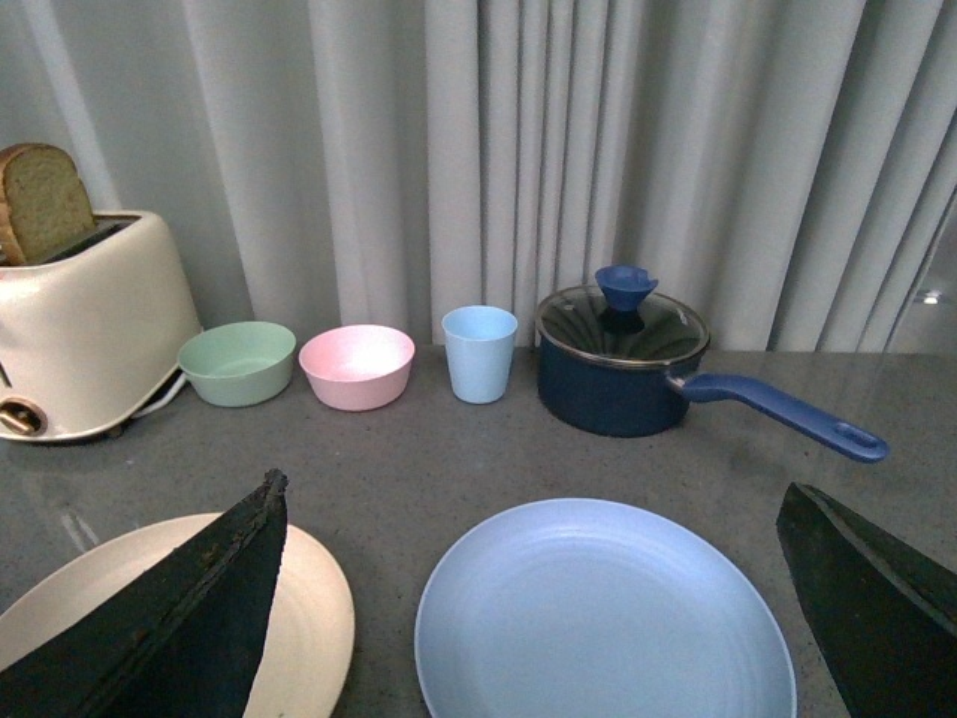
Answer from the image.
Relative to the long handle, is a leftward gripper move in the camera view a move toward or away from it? away from
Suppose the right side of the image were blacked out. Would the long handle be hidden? yes
